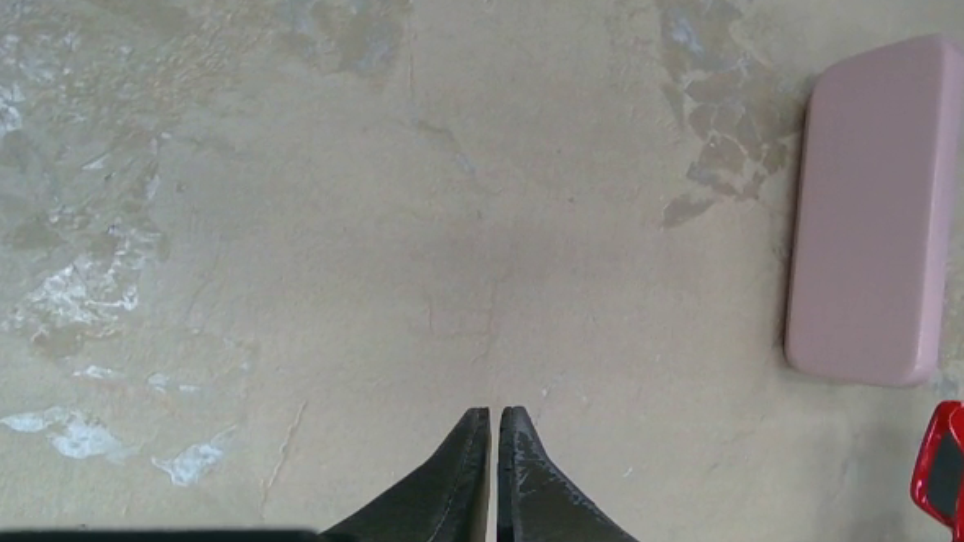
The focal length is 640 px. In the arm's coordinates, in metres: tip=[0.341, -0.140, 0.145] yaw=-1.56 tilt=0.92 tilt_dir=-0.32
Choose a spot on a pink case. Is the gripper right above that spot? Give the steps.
Pink case: at (884, 116)
Where the gripper would land: (385, 378)
Gap right in the picture ≈ 0.219 m
Gap up in the picture ≈ 0.123 m
Picture right, in the arm's axes = (cos(yaw), sin(yaw)) = (cos(-1.56), sin(-1.56)) = (0.011, -1.000)
Picture up, in the arm's axes = (-sin(yaw), cos(yaw)) = (1.000, 0.011)
Move = gap right × picture right + gap up × picture up = 0.219 × (0.011, -1.000) + 0.123 × (1.000, 0.011) = (0.125, -0.218) m
Target = tip + move = (0.341, -0.140) + (0.125, -0.218) = (0.466, -0.358) m
Length of the move = √(0.125² + (-0.218)²) = 0.251 m
Lined up (within 0.02 m)? 0.251 ≥ 0.02, so no
